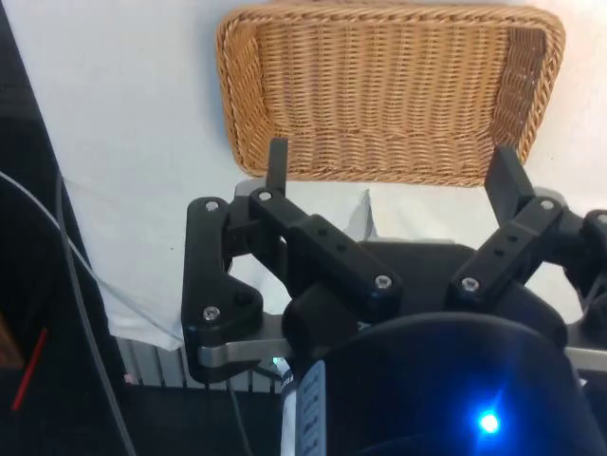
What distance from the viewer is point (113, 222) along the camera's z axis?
0.762 metres

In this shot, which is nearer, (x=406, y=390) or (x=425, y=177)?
(x=406, y=390)

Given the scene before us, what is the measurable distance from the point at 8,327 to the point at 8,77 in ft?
1.541

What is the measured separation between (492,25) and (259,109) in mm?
238

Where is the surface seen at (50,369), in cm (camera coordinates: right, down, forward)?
(-47.9, 24.6, 109.5)

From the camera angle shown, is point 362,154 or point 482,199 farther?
point 482,199

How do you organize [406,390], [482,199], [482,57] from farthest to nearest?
[482,199] → [482,57] → [406,390]

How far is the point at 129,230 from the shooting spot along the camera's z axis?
77.1 centimetres

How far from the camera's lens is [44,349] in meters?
1.114

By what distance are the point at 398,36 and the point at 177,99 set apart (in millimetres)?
239

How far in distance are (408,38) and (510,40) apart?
95 millimetres

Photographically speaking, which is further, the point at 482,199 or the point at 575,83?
the point at 482,199

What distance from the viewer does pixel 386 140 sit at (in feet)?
2.063

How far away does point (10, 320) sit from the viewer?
1134 millimetres

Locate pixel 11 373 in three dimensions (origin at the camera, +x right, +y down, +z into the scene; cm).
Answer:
(-54.9, 25.4, 109.0)

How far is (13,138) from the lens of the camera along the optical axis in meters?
1.144

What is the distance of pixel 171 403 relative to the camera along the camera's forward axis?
1061mm

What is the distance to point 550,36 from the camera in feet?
1.591

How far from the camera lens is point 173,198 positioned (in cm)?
72.5

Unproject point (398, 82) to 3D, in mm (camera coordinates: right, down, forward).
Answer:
(94, -156, 582)

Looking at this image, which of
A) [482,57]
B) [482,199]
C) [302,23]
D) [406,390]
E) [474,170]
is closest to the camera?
[406,390]

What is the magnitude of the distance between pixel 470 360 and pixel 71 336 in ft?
3.748

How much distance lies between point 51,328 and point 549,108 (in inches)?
38.16
